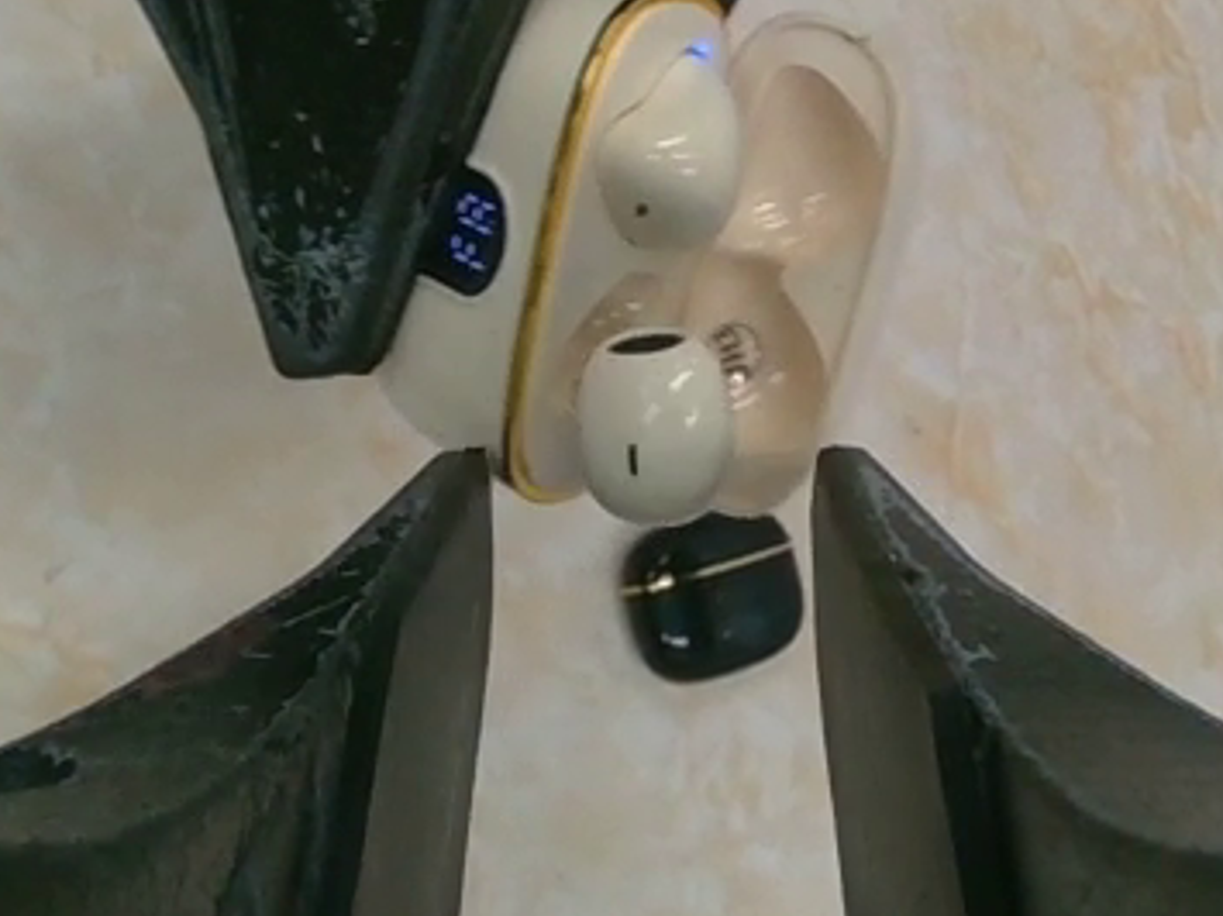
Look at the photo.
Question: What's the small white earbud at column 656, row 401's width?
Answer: 1.4 cm.

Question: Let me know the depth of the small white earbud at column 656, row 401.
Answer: 13.5 cm.

